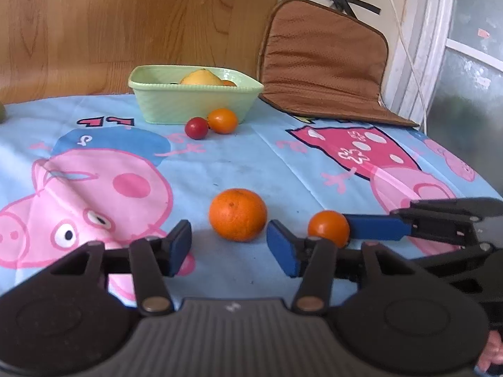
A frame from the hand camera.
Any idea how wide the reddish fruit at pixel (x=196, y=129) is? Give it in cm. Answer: 2.5
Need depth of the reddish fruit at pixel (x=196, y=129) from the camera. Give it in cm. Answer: 27.4
